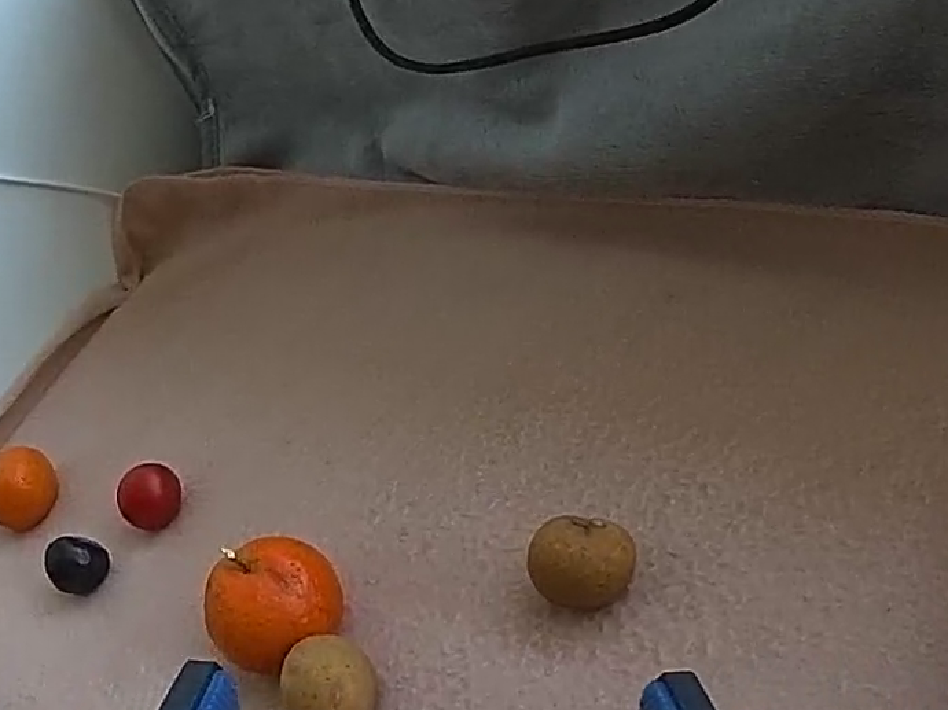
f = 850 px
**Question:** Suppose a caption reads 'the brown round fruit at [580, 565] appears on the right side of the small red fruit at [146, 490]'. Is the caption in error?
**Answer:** no

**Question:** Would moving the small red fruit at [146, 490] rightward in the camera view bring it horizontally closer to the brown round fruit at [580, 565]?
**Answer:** yes

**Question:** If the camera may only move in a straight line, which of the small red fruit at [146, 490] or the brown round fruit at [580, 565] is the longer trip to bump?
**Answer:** the small red fruit

